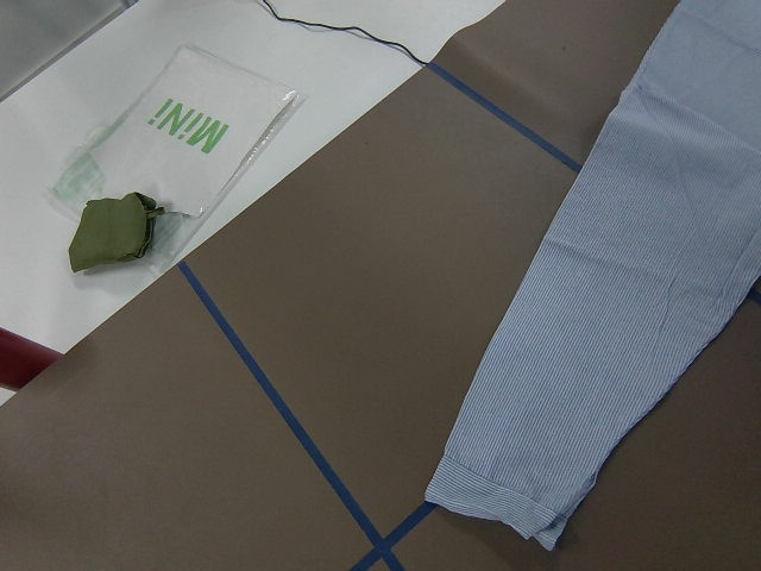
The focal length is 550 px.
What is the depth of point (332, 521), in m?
0.500
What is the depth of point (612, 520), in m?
0.451
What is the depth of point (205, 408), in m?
0.576
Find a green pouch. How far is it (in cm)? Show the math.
Position in the image: (114, 232)
Edge pixels: (73, 238), (154, 221)
Size in pixels = sqrt((154 - 73)^2 + (238 - 221)^2) = 83 px
Real size ≈ 12.5 cm
Depth = focal length * real size / size in pixels = 550 * 12.5 / 83 = 82.8 cm
